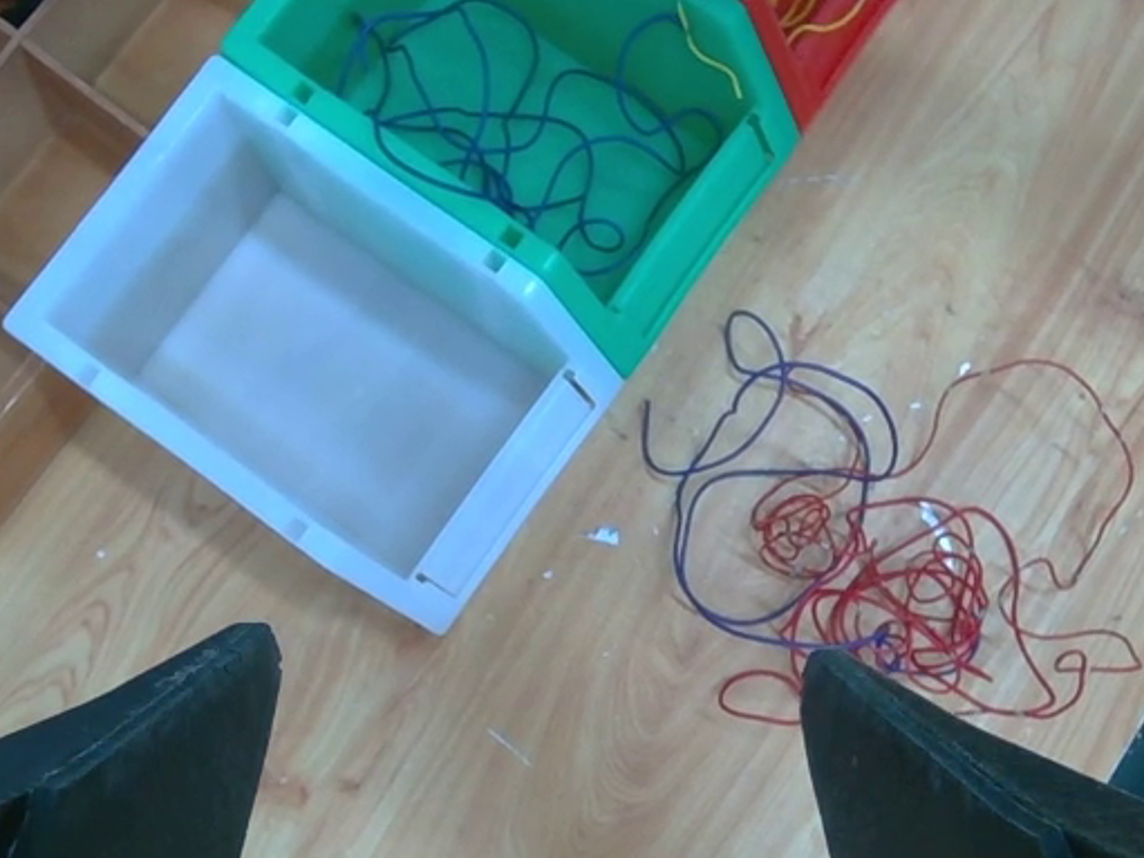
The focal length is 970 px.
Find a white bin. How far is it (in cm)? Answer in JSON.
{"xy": [269, 305], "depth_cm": 40.3}
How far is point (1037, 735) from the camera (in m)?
0.391
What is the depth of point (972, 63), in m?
0.417
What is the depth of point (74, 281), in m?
0.327
